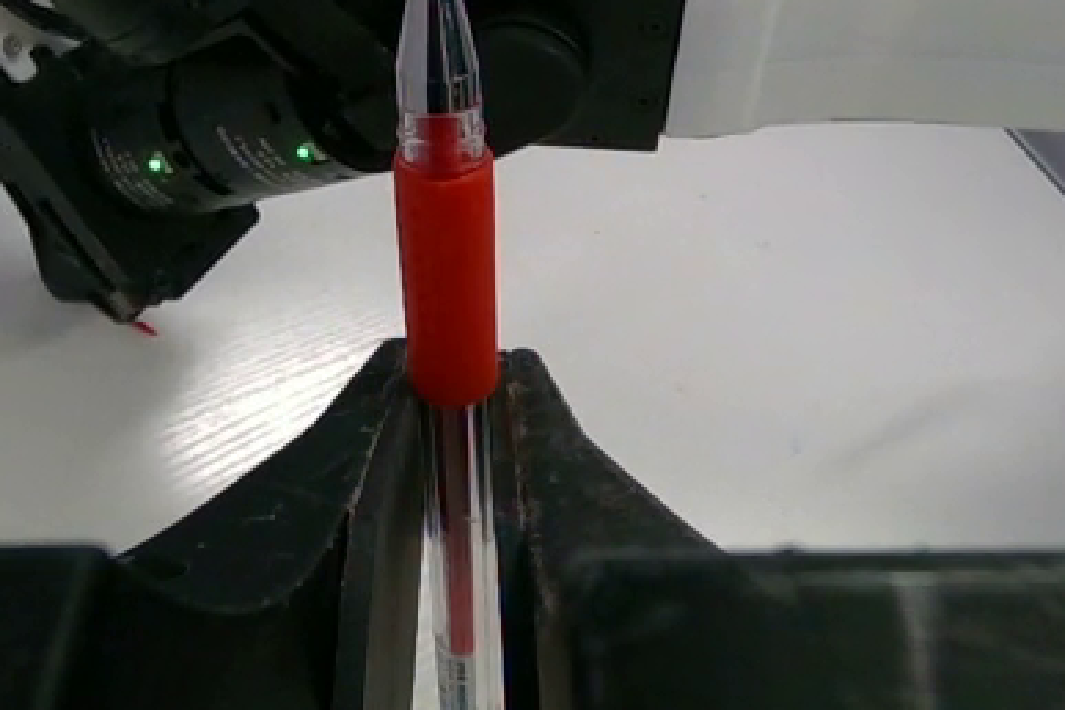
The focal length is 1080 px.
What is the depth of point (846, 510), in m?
0.53
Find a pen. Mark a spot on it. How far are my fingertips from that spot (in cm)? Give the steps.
Where the fingertips would meet: pixel (460, 367), depth ≈ 14.9 cm
Pen: pixel (444, 171), depth ≈ 10.9 cm
Ahead = object depth - fingertip depth = 10.9 - 14.9 = -4.0 cm
Right of the fingertips ≈ 0.0 cm
Down from the fingertips ≈ -2.4 cm
Total distance = sqrt(ahead^2 + right^2 + down^2) = sqrt((-4.0)^2 + 0.0^2 + (-2.4)^2) = 4.7 cm
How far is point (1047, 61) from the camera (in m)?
0.25
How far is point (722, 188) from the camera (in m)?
0.62
